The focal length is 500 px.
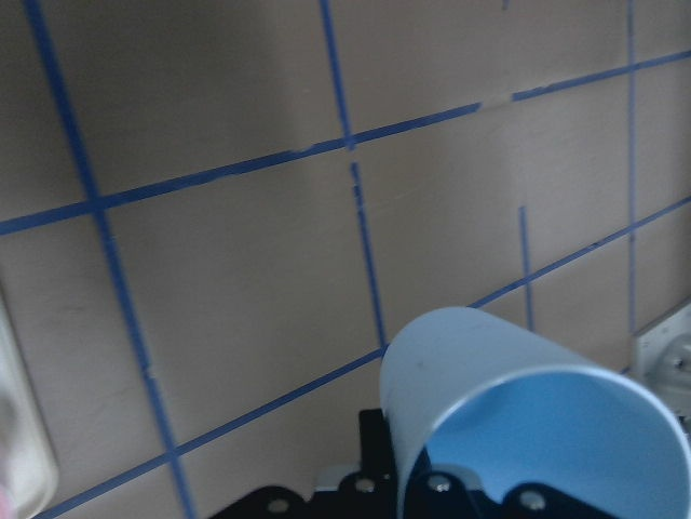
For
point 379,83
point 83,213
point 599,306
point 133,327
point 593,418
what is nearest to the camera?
point 593,418

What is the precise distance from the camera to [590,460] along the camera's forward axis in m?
0.170

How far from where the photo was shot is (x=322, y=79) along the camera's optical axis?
486 mm

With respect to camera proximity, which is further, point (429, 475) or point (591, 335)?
point (591, 335)

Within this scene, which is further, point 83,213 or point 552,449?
point 83,213

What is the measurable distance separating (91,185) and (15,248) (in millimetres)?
72

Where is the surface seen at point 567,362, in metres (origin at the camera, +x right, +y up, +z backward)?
(0.058, -0.027, -0.134)

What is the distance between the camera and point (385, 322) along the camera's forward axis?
22.64 inches

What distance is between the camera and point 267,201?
47.7 cm

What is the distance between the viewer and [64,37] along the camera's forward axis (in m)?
0.374

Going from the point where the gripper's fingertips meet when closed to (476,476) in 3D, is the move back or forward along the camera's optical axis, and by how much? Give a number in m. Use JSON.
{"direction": "back", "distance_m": 0.035}

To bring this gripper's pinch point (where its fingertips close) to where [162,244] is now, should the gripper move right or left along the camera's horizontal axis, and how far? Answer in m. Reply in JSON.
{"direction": "left", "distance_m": 0.173}

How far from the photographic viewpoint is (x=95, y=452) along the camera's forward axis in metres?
0.432

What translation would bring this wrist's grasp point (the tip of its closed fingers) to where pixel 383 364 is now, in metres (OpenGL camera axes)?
(0.001, 0.017, -0.034)

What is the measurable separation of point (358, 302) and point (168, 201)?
0.226 meters

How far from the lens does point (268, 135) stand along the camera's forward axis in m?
0.467

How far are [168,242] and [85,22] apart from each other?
180 millimetres

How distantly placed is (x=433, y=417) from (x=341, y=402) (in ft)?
1.473

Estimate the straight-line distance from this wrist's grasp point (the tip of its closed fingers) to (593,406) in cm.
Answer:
7.2

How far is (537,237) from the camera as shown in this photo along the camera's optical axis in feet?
2.256

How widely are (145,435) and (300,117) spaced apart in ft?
1.072

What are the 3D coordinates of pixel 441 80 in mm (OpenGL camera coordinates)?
(103, 202, -560)

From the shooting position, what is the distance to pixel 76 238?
39.9cm

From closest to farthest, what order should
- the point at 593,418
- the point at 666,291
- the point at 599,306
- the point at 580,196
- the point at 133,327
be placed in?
the point at 593,418, the point at 133,327, the point at 580,196, the point at 599,306, the point at 666,291

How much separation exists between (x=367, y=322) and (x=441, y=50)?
313 mm

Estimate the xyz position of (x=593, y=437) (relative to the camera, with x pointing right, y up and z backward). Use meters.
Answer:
(0.083, -0.060, -0.170)

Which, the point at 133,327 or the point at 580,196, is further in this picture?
the point at 580,196
